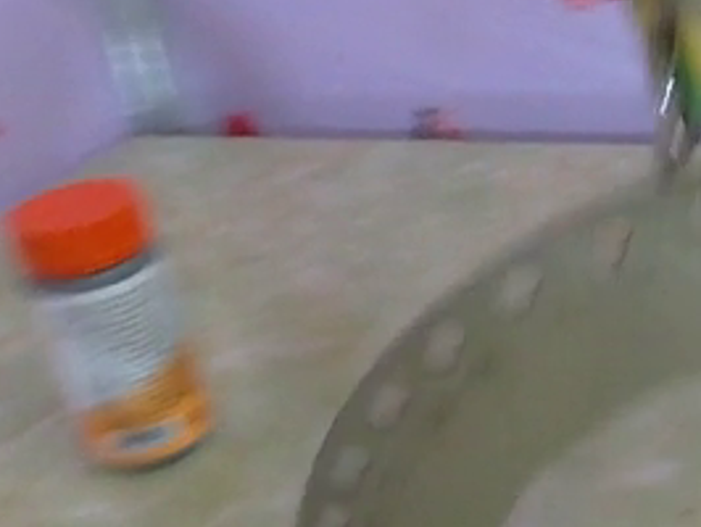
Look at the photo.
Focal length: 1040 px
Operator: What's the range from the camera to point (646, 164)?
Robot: Roughly 24.5 inches.
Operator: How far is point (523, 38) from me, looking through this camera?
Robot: It's about 28.5 inches away.
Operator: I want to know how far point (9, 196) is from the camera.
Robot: 30.5 inches or so.
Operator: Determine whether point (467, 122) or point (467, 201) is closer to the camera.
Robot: It's point (467, 201).
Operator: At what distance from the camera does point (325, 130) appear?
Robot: The depth is 32.9 inches.
